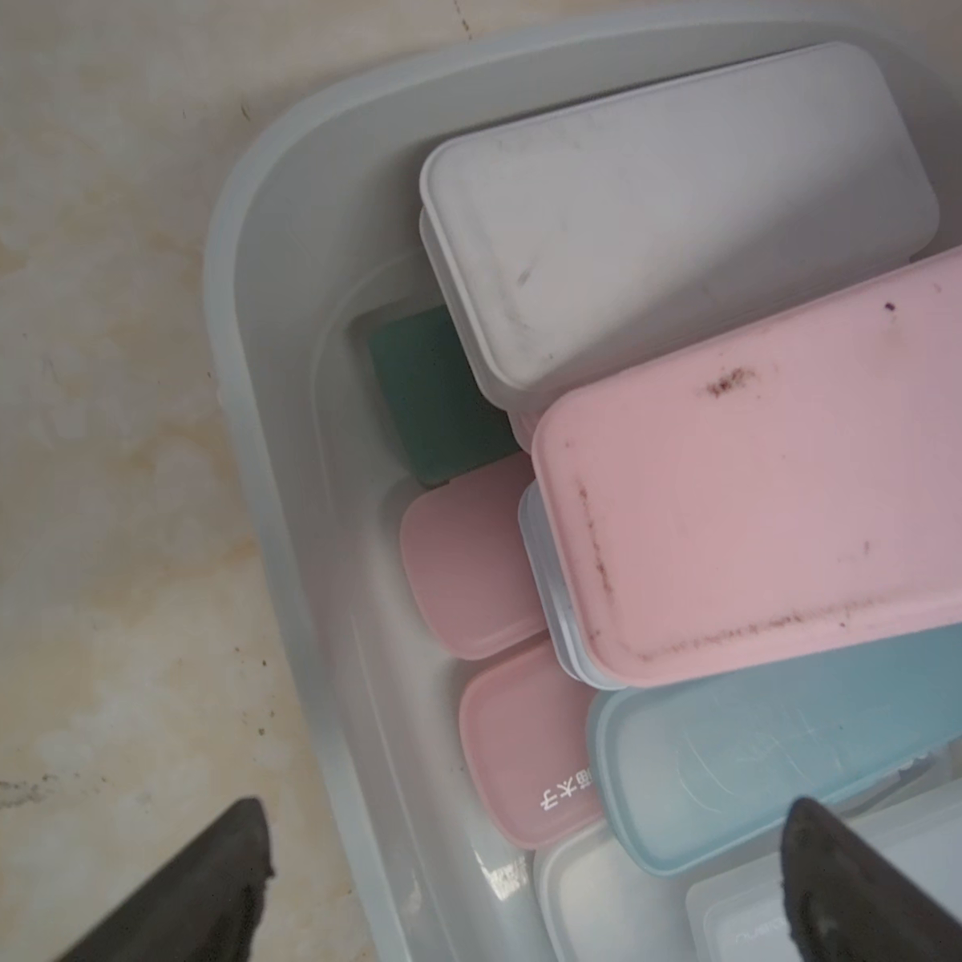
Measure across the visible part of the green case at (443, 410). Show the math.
Physical span ≈ 7.0 cm
Opposite edges: (403, 317), (469, 471)
Span in the image = √((469 − 403)² + (471 − 317)²) = 168 px
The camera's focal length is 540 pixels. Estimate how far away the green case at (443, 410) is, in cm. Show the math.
Depth = focal length × physical span / span in the image = 540 × 7.0 / 168 = 22.5 cm
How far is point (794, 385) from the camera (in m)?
0.15
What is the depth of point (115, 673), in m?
0.23
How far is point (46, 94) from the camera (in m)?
0.25
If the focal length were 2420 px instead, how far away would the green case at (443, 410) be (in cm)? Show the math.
Depth = focal length × physical span / span in the image = 2420 × 7.0 / 168 = 100.8 cm
